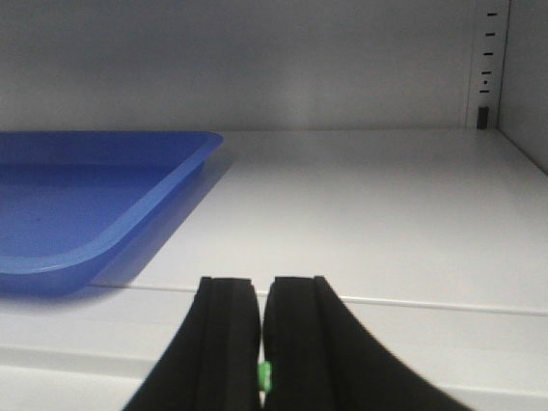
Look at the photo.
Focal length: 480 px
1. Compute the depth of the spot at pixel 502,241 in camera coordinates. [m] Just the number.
0.296
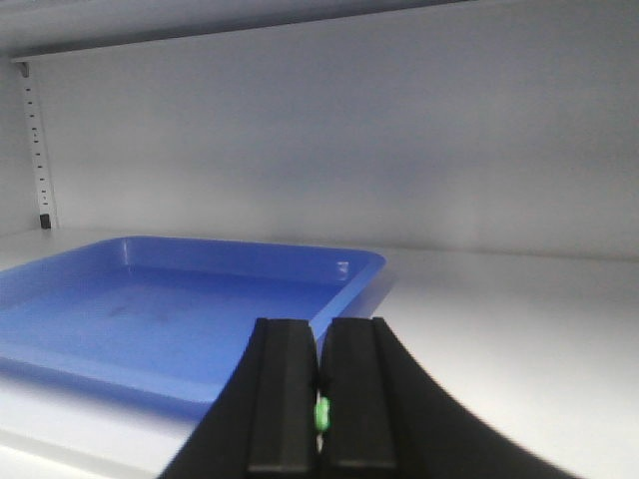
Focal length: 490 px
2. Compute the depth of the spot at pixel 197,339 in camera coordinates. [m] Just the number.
0.362
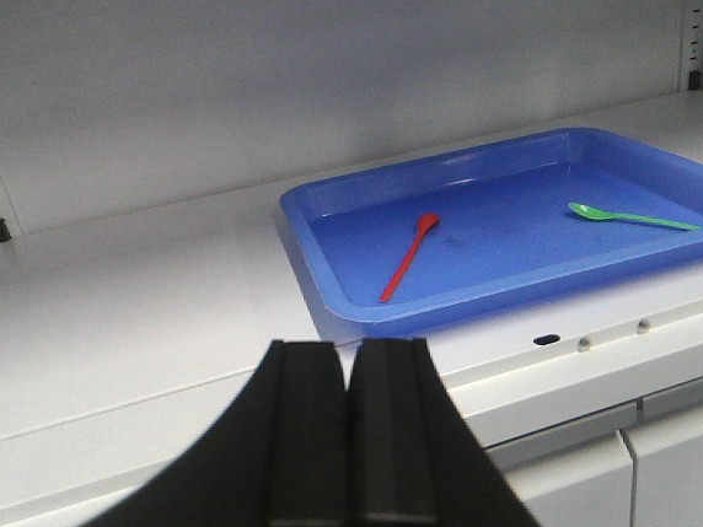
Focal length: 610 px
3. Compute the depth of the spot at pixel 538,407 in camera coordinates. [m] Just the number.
0.336
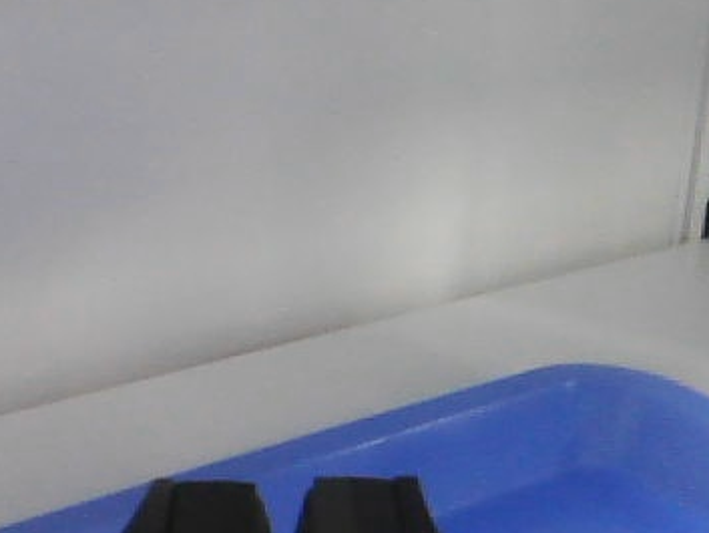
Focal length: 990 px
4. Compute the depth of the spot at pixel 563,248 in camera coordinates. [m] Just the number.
0.584
